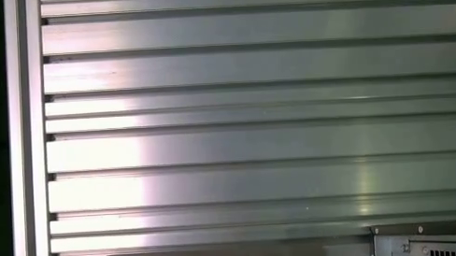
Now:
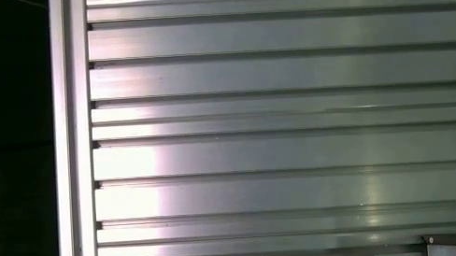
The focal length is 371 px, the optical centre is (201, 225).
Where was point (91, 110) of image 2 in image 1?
[45, 104]
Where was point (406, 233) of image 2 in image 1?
[355, 224]
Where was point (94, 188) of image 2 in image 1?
[48, 180]
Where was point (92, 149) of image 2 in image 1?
[46, 142]
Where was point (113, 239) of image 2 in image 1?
[66, 230]
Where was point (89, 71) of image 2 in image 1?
[43, 65]
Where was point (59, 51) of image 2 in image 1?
[14, 46]
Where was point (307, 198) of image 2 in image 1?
[257, 190]
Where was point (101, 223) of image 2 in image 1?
[56, 215]
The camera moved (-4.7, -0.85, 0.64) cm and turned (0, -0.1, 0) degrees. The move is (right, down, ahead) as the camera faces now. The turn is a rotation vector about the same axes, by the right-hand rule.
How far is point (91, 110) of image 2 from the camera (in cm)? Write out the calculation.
Match in image 1: (45, 104)
Lens distortion: small
Corrected for the turn = (45, 104) rotated by (0, 0.1, 0) degrees = (46, 104)
Disparity in x = 46 - 91 = -45 px
Pixels from centre = 46 - 201 = -155 px
Depth = (focal length * move right - pixels from centre * move ahead) / disparity = (371 * (-4.7) - (-155) * 0.64) / (-45) = (-1743.7 - (-99.2)) / (-45) = -1644.5 / (-45) = 36.5 cm
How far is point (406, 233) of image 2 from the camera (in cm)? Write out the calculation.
Match in image 1: (355, 224)
Lens distortion: small
Corrected for the turn = (355, 224) rotated by (0, 0.1, 0) degrees = (356, 224)
Disparity in x = 356 - 406 = -50 px
Pixels from centre = 356 - 201 = 155 px
Depth = (focal length * move right - pixels from centre * move ahead) / disparity = (371 * (-4.7) - 155 * 0.64) / (-50) = (-1743.7 - 99.2) / (-50) = -1842.9 / (-50) = 36.9 cm
